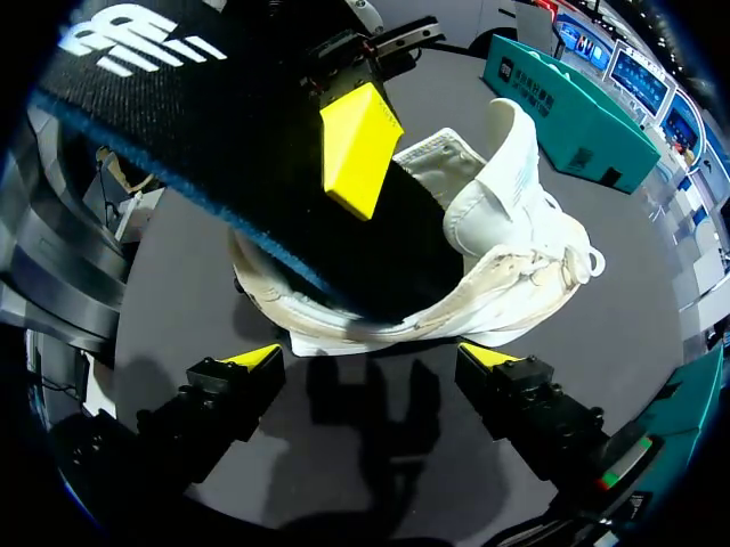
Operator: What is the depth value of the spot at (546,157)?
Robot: Estimated at 29.1cm.
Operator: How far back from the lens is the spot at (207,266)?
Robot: It's roughly 20.8cm from the lens.
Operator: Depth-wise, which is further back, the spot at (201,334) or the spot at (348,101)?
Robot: Looks like the spot at (201,334).
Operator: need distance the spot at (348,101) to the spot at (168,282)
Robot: It comes to 26.4cm.
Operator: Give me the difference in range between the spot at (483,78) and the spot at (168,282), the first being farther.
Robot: My estimate is 23.3cm.
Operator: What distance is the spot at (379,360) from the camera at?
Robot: I'd say 17.3cm.
